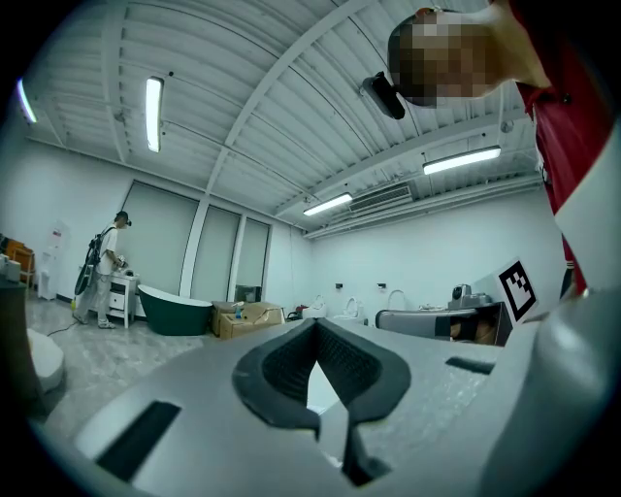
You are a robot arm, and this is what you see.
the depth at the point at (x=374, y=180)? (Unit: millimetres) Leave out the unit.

2585

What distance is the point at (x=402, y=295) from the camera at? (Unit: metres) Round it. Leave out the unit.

2.76

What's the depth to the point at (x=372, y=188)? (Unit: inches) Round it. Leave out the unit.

107

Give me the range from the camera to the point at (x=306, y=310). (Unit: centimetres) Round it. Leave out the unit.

357

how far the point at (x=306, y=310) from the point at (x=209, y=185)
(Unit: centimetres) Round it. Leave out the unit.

363

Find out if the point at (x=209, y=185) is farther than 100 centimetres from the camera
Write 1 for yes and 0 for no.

1

